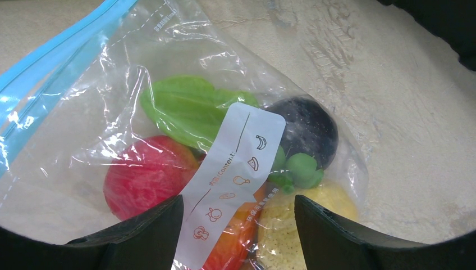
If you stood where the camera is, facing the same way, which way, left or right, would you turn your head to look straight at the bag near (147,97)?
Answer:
left
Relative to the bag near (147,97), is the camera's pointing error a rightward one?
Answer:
yes
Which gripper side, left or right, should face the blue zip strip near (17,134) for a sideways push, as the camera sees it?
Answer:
left
